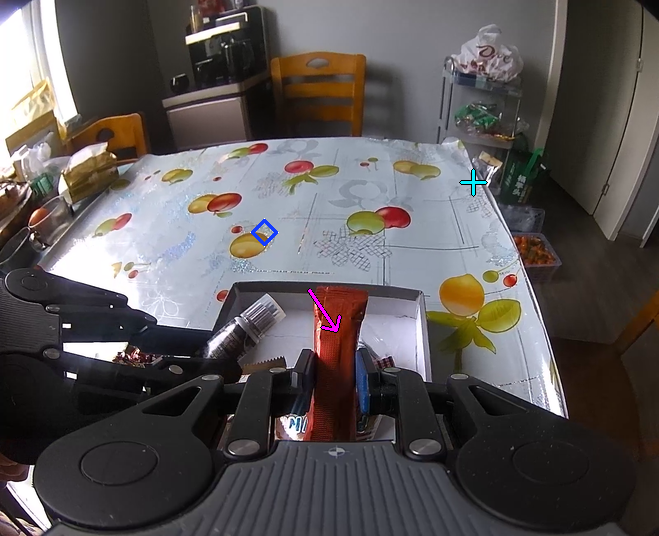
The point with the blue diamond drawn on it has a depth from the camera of 42.5 cm.
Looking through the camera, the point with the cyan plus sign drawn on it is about 46.0 cm away.
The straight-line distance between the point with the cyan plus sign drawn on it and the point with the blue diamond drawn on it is 34.9 cm.
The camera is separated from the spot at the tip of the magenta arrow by 15.6 cm.
